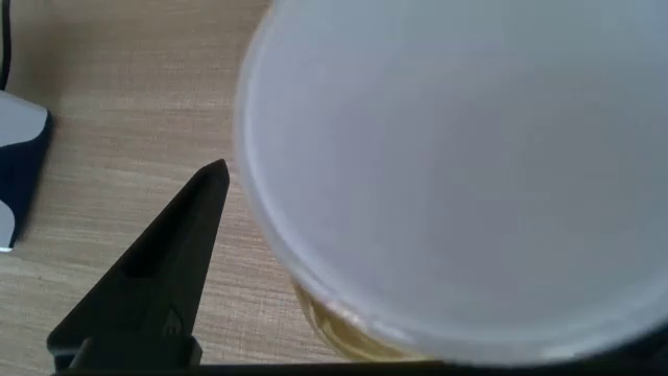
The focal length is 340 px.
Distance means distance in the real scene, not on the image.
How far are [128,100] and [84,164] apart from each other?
0.207 feet

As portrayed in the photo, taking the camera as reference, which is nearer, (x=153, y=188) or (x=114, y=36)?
(x=153, y=188)

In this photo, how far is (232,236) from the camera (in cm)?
23.3

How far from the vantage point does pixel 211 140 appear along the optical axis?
25.8 cm

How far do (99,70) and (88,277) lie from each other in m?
0.18

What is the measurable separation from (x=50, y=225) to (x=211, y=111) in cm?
15.4

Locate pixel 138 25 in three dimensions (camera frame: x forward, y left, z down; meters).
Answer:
(0.310, 0.178, -0.148)

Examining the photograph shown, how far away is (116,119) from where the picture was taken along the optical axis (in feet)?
0.93

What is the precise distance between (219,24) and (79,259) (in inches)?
8.57

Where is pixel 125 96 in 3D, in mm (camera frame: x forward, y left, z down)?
(287, 175, -77)

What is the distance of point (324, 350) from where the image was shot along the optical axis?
20.2cm

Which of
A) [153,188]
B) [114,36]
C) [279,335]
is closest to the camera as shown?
[279,335]

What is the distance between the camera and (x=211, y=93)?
271mm

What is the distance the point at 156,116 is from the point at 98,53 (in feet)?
0.33

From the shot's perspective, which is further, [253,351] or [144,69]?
[144,69]

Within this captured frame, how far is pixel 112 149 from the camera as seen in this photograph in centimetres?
27.4

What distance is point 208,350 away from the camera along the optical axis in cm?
21.5

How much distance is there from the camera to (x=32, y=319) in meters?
0.25

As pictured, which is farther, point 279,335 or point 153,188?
point 153,188

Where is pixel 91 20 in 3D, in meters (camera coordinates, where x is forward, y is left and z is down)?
(0.324, 0.231, -0.160)

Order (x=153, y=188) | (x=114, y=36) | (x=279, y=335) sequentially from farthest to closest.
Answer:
(x=114, y=36)
(x=153, y=188)
(x=279, y=335)

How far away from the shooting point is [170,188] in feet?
0.83

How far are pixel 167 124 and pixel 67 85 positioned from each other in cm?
12.0
